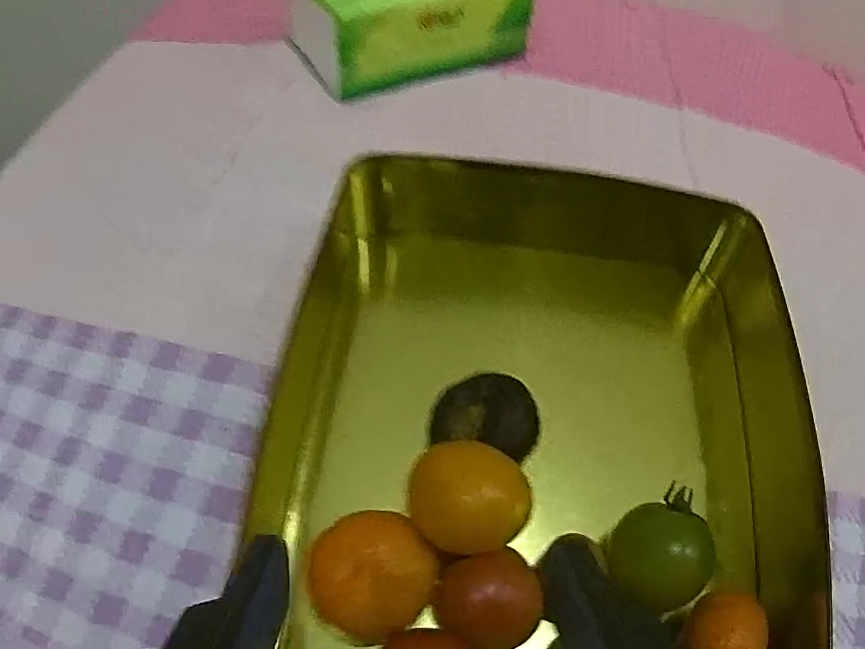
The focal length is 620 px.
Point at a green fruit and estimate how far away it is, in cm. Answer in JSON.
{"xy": [661, 548], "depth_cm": 17.6}
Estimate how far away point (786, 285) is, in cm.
26.8
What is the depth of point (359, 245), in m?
0.26
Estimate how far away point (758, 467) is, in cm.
21.1
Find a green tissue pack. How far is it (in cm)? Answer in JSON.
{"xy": [376, 19], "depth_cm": 29.5}
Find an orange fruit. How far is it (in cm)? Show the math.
Position in the image: (466, 489)
Edges: (407, 497), (531, 497)
Span in the image = 531 - 407 = 124 px
Real span ≈ 3.6 cm
Depth = focal length · real span / span in the image = 620 · 3.6 / 124 = 18.0 cm
